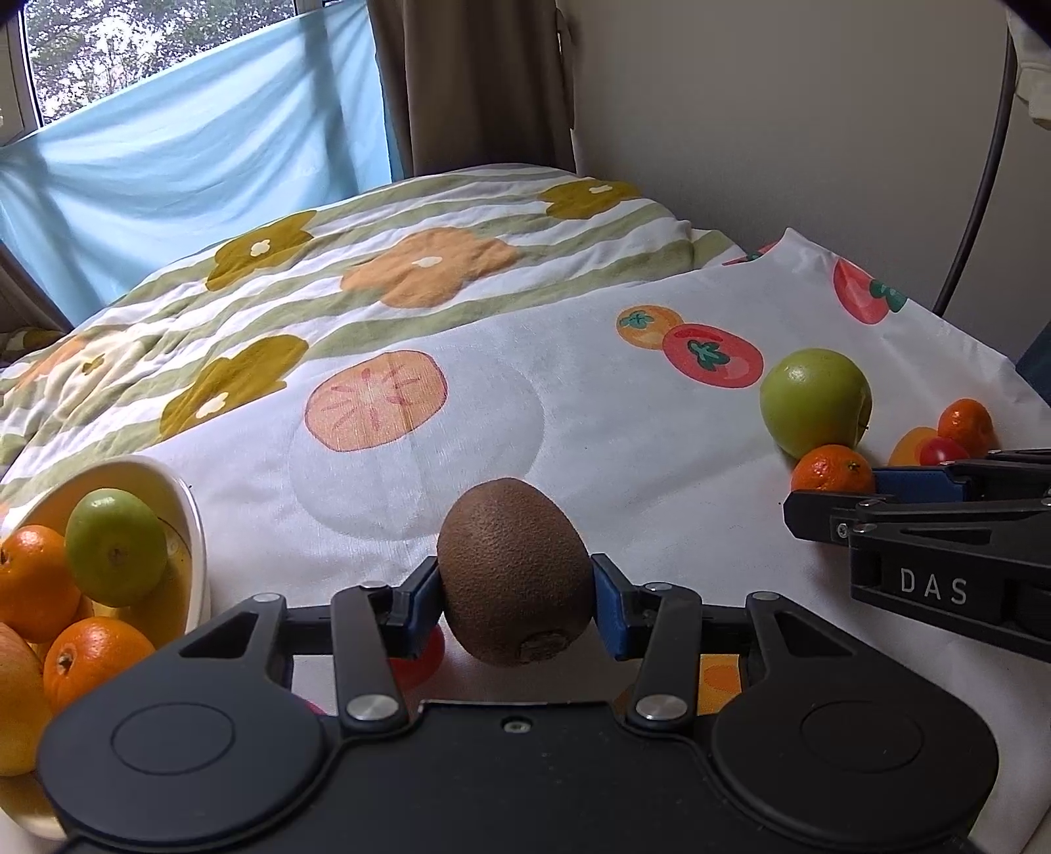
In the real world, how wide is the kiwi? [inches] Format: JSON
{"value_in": 1.7}
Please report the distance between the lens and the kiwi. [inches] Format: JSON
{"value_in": 5.0}
